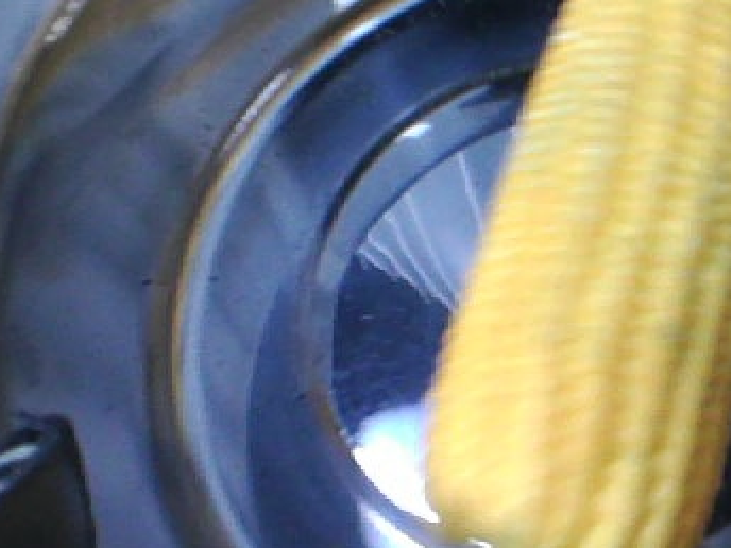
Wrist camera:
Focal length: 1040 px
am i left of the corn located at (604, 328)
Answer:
yes
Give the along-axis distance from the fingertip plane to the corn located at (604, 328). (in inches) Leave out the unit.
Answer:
1.7
